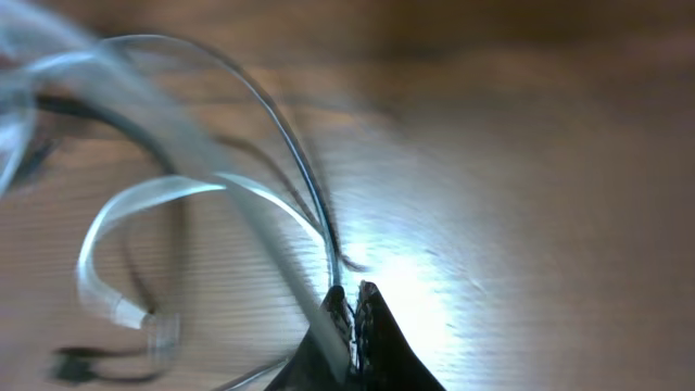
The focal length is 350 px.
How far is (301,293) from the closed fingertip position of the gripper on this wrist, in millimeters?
90

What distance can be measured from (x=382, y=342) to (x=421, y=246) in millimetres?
97

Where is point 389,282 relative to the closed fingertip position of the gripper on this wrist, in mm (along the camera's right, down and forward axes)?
(22, 8, 75)

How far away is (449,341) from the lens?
6.87 inches

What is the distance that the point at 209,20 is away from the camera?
146 millimetres

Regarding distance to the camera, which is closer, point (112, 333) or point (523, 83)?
point (523, 83)

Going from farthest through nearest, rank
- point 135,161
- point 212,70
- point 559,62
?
point 135,161 → point 212,70 → point 559,62

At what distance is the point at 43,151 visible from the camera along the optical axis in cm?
18.0

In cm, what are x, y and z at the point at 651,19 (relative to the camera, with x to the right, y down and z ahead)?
(10.6, -6.0, 12.1)

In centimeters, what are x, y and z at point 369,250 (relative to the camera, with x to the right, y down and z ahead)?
(1.2, 2.7, 16.6)

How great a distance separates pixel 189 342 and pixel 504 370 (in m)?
0.17

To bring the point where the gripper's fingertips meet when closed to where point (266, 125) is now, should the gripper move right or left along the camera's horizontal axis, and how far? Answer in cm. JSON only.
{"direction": "left", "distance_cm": 3.4}

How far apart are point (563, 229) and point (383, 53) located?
10.5cm

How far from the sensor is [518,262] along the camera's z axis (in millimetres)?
156

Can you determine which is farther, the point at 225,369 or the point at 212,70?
the point at 225,369

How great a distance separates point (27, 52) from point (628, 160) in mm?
266

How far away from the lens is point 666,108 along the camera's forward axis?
0.13 meters

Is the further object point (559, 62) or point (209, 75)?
point (209, 75)

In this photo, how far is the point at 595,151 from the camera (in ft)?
0.45

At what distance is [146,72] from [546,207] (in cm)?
18.5

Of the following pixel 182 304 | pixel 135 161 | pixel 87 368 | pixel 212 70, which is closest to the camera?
pixel 212 70

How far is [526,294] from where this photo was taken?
0.524 feet

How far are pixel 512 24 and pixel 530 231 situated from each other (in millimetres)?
84

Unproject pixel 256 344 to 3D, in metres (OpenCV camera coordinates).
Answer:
(-0.049, 0.085, 0.197)

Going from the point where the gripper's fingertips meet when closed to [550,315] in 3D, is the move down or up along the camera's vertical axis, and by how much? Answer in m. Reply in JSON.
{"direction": "down", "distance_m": 0.021}

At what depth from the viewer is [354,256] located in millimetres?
169

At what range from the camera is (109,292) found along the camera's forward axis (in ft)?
0.67
